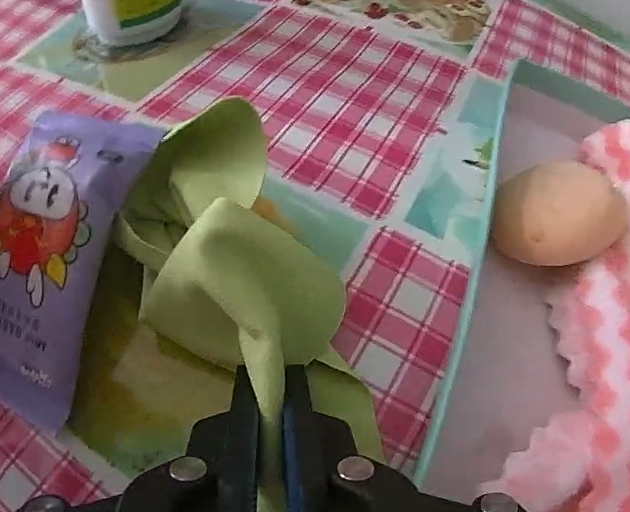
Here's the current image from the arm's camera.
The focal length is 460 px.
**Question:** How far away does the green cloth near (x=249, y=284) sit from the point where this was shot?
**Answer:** 10.8 centimetres

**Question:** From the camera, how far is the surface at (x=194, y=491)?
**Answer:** 6.9 centimetres

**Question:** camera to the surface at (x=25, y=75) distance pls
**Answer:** 21.4 centimetres

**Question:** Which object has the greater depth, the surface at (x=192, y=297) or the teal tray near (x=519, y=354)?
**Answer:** the teal tray near (x=519, y=354)

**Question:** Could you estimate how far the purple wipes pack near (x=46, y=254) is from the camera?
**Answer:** 11.9 centimetres

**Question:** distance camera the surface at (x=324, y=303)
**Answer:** 11.5 centimetres

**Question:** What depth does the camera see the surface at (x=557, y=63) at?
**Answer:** 24.4 centimetres

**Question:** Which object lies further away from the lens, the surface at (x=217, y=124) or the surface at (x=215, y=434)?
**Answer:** the surface at (x=217, y=124)

